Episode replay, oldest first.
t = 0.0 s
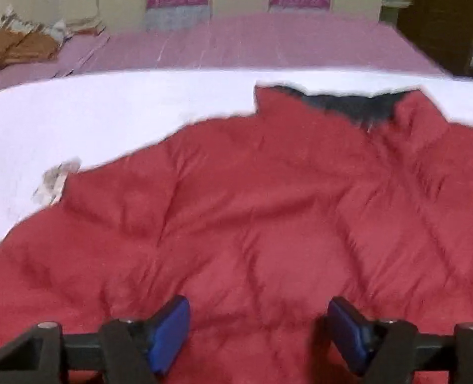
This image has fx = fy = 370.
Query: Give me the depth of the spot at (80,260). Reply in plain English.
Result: The camera is 18.4 centimeters from the spot at (80,260).
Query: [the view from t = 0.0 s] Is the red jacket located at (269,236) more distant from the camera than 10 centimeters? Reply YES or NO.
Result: YES
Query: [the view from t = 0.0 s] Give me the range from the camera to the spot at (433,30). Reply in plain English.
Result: I'd estimate 256.7 centimeters.
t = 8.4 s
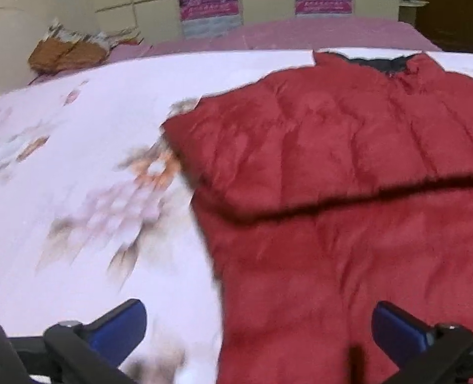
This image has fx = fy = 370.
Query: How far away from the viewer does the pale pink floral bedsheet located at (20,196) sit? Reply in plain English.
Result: Roughly 32.8 centimeters from the viewpoint.
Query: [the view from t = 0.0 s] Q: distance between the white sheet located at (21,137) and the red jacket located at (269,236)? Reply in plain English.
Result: Around 29.1 centimeters, point to point.
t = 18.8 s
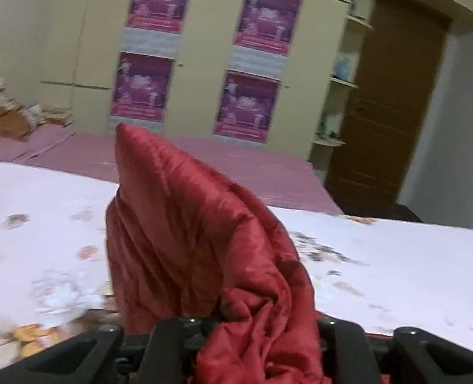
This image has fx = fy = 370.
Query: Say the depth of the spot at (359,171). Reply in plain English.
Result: About 333.7 centimeters from the camera.
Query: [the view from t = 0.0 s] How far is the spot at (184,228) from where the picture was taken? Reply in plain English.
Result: It's roughly 20.2 centimeters from the lens.
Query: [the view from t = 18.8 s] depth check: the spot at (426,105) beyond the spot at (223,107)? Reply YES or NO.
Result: YES
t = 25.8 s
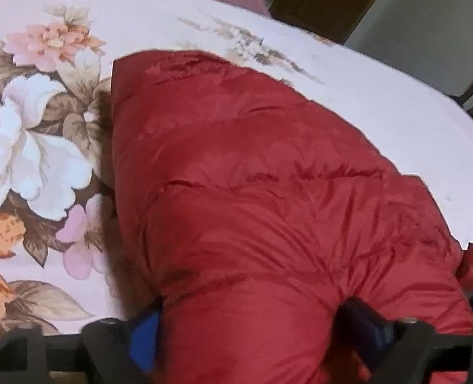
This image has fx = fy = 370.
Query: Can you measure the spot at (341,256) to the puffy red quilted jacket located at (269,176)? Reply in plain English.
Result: Looks like 4.6 centimeters.
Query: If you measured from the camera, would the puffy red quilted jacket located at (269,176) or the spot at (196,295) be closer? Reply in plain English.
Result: That would be the spot at (196,295).
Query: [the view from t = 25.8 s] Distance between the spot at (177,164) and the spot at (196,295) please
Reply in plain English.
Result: Approximately 5.9 centimeters.
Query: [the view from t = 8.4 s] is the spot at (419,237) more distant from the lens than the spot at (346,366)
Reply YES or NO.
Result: YES
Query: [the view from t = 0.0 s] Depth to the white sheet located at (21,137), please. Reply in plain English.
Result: The camera is 33.8 centimeters from the white sheet located at (21,137).
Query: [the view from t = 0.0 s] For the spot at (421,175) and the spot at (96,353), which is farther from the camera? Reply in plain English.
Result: Farther: the spot at (421,175)
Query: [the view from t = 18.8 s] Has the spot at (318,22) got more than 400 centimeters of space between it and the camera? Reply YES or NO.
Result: NO
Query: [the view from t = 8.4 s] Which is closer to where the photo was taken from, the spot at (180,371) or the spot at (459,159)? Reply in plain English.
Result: It's the spot at (180,371).
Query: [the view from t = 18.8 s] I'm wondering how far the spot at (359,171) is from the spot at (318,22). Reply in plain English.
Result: Estimated: 149.4 centimeters.
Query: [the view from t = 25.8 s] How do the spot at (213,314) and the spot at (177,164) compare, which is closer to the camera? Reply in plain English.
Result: The spot at (213,314) is closer to the camera.
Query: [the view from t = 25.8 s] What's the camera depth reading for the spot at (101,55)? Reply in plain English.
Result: 29.8 centimeters or so.
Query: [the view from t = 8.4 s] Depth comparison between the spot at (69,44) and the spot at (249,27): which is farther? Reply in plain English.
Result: The spot at (249,27), it's more distant.
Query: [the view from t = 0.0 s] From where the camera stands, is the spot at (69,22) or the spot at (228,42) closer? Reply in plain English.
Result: The spot at (228,42) is in front.
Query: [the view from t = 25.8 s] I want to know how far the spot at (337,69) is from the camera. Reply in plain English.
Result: Maybe 53.9 centimeters.
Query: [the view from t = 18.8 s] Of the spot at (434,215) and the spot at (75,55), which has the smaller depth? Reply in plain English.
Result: The spot at (75,55).
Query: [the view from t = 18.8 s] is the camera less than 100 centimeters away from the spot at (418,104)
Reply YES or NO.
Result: NO
